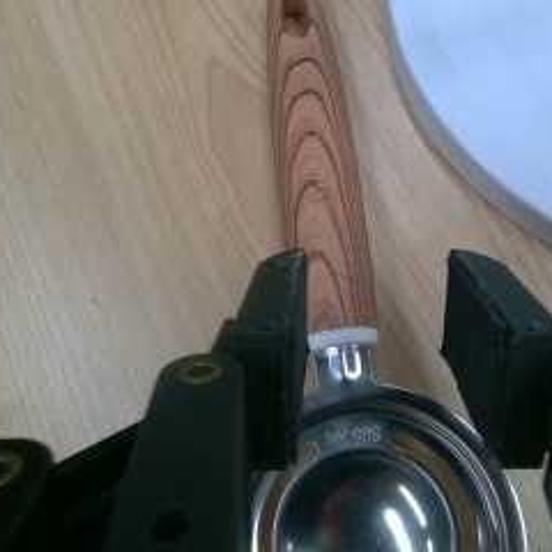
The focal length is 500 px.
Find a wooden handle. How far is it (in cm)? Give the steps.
Pixel: (316, 173)
Opposite edges: (277, 171), (354, 160)
Size in pixels = √((354 − 277)² + (171 − 160)²) = 78 px
Actual size ≈ 2.2 cm
Depth = focal length × actual size ÷ size in pixels = 500 × 2.2 ÷ 78 = 14.1 cm
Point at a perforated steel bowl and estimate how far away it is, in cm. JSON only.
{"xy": [380, 493], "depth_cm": 9.7}
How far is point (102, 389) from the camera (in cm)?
14.1
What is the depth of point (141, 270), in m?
0.149
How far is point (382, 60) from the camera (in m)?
0.161
